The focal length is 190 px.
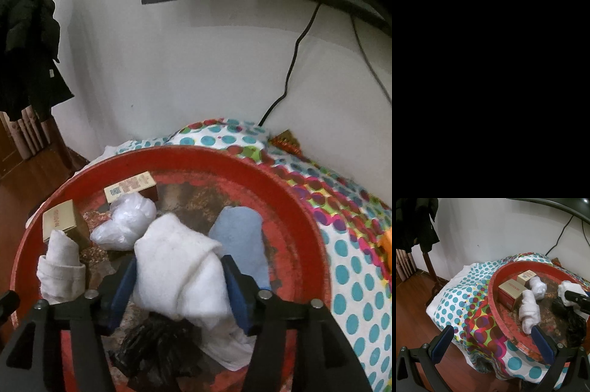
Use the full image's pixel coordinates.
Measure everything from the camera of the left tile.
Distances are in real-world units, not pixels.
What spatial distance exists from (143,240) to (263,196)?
0.553 ft

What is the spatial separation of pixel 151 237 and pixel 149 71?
1.675 ft

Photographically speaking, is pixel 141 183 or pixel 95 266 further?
pixel 141 183

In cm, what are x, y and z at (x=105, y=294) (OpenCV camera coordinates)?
(-4.1, 4.5, 6.8)

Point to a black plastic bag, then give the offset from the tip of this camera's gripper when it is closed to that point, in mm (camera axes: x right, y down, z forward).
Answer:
(157, 344), offset (-11, 50, -37)

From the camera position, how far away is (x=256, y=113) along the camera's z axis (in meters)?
0.348

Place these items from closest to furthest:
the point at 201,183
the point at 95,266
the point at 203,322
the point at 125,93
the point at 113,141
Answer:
the point at 203,322, the point at 95,266, the point at 201,183, the point at 125,93, the point at 113,141

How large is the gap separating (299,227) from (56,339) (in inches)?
8.61

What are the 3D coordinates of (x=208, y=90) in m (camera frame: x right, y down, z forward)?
(0.033, -0.244, 0.381)

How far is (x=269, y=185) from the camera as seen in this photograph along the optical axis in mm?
216

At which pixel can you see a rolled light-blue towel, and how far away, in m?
[241,235], 0.149 m

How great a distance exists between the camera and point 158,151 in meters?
0.260

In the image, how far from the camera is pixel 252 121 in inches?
14.41

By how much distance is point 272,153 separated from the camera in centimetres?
31.8

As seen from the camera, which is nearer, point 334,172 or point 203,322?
point 203,322

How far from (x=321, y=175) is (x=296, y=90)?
0.525 feet

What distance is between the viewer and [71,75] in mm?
682

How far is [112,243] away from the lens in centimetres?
15.8

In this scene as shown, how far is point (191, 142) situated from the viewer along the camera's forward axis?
0.306 m

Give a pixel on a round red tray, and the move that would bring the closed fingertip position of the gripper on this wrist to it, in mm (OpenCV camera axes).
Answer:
[301,217], offset (126, -24, 49)
